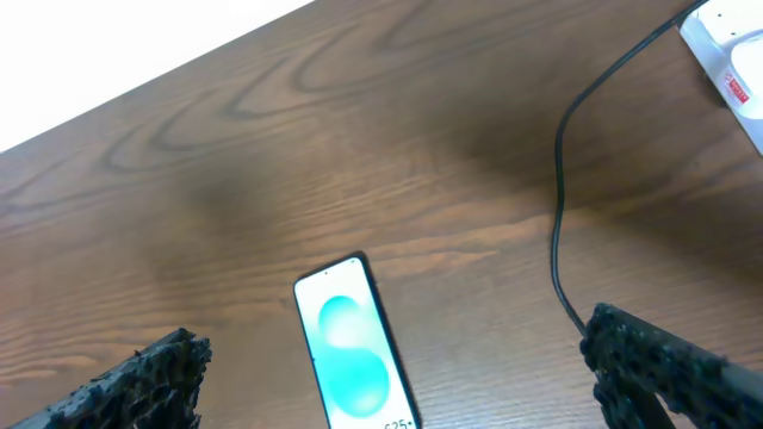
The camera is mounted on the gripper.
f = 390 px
Using the camera on my hand, how far up or down is the phone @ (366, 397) from where I point? (in cm) Tell me briefly. That's 20.1 cm down, gripper frame.
Does the phone sit on the left-hand side of the gripper in this picture? Answer yes or no. yes
From the fingertips, how far forward (along the gripper axis) is the phone? (in cm) Tell me briefly. Something like 15.5 cm.
